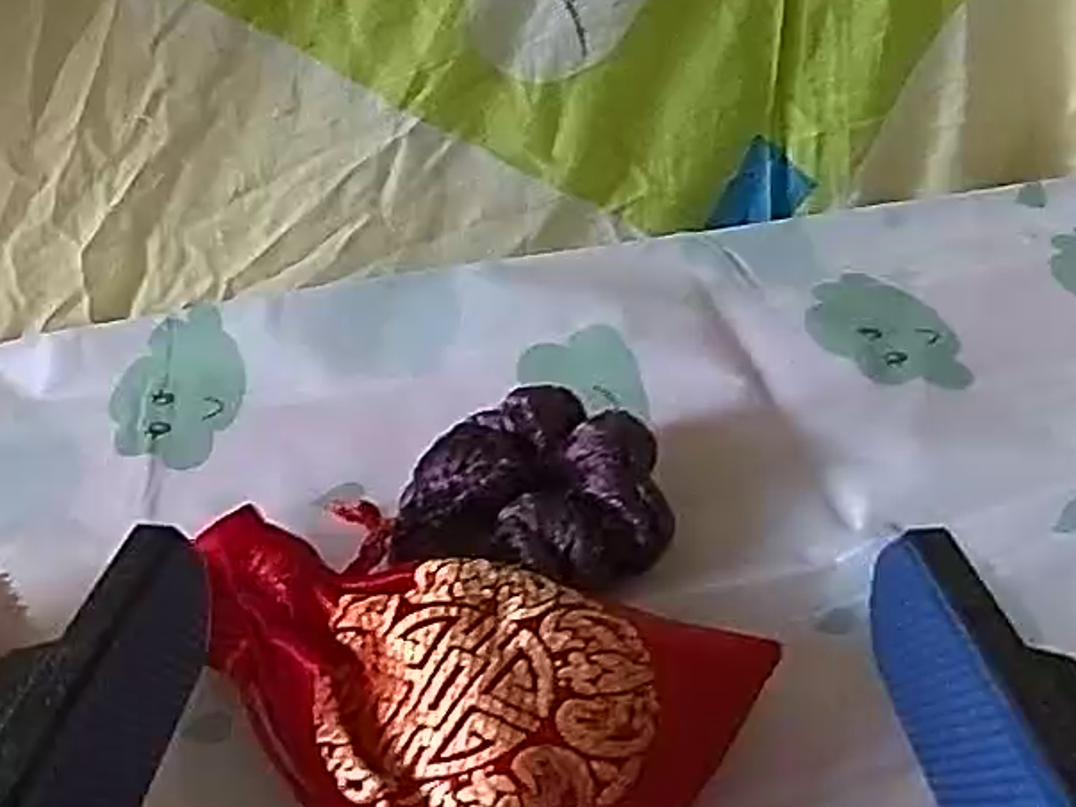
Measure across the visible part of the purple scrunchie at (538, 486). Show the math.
Real size ≈ 5.8 cm
Edges: (415, 466), (666, 501)
Size in the image = sqrt((666 - 415)^2 + (501 - 466)^2) = 253 px
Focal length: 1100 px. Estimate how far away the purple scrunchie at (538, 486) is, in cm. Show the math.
Distance from the camera = focal length * real size / size in the image = 1100 * 5.8 / 253 = 25.2 cm
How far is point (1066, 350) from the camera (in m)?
0.302
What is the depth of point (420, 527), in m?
0.239
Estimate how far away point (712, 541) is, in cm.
25.2
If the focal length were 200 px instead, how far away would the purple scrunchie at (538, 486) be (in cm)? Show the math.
Distance from the camera = focal length * real size / size in the image = 200 * 5.8 / 253 = 4.6 cm
